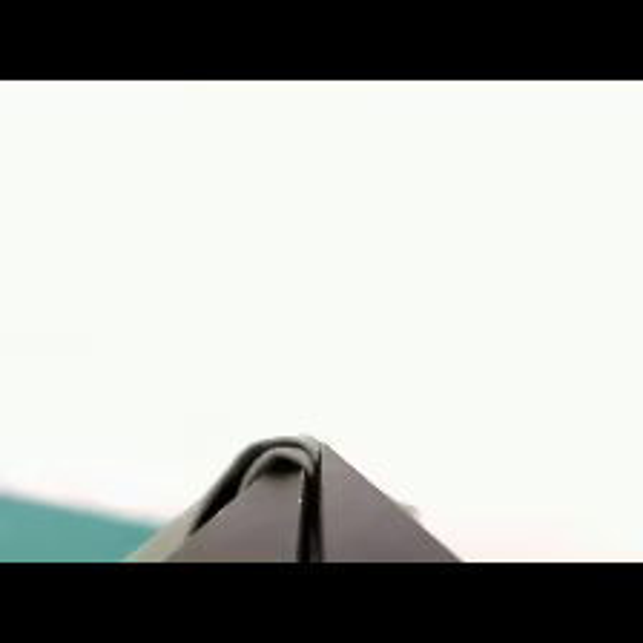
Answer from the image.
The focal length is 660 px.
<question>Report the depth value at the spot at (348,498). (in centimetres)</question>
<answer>12.7 centimetres.</answer>
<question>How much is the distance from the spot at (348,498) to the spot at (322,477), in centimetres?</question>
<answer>1.3 centimetres.</answer>
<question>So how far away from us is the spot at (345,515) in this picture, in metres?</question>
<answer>0.120 metres.</answer>
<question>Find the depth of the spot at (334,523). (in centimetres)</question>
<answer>12.0 centimetres.</answer>
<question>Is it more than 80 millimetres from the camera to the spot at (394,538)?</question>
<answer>Yes.</answer>
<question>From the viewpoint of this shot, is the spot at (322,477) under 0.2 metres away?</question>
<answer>Yes.</answer>
